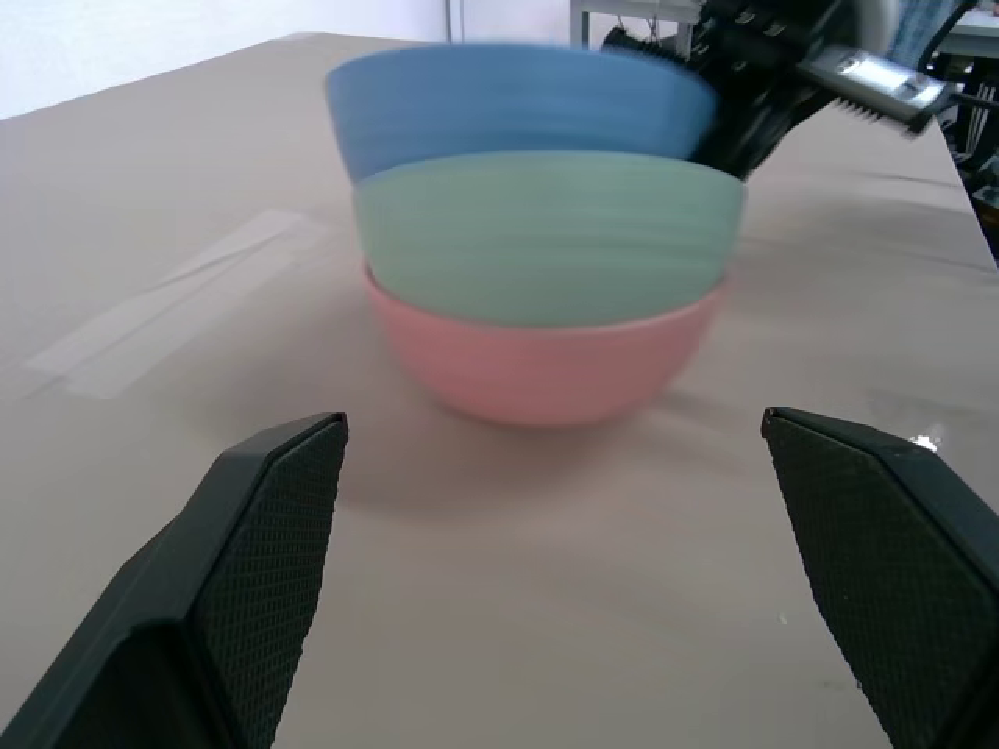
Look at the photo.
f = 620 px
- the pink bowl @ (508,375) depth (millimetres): 198
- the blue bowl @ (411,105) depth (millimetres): 178
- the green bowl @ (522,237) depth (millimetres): 173
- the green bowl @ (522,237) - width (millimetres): 49
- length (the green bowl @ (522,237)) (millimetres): 121
